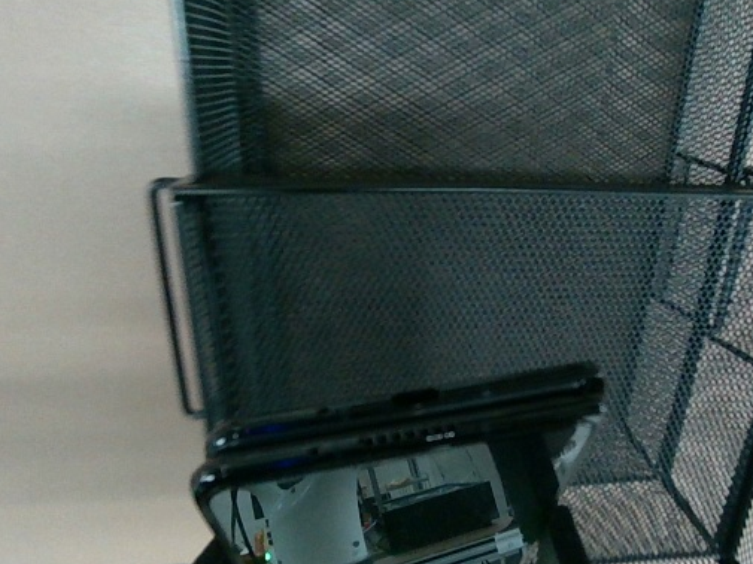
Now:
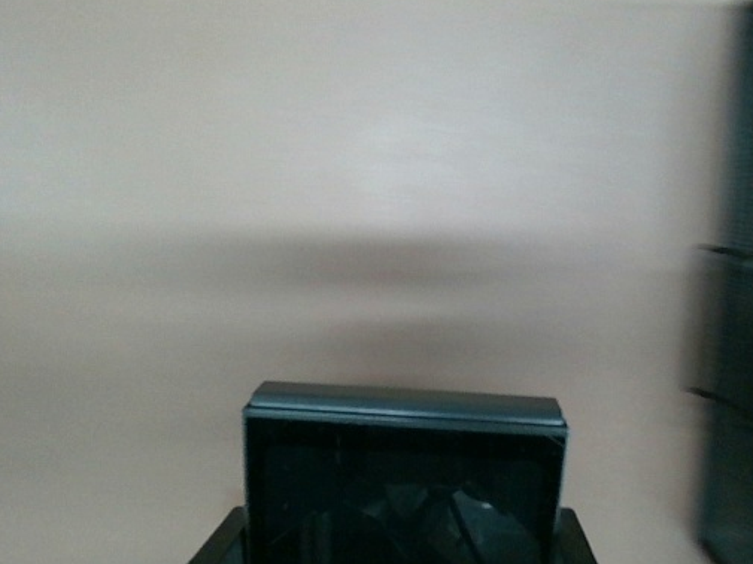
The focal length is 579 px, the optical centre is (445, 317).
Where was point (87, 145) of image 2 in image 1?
out of view
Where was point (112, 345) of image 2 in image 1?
out of view
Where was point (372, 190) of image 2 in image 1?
out of view
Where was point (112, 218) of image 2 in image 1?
out of view
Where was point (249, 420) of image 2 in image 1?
moved
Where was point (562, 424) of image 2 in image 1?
moved
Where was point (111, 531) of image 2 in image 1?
out of view
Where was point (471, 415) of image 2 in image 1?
moved
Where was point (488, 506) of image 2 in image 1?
moved
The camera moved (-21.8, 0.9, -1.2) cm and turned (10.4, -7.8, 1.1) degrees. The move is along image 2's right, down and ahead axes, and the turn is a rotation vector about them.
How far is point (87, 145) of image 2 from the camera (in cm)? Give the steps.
In image 1: out of view, so can't triangulate
Depth ~ 31.6 cm
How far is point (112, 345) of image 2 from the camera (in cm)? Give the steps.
In image 1: out of view, so can't triangulate
Depth ~ 33.8 cm
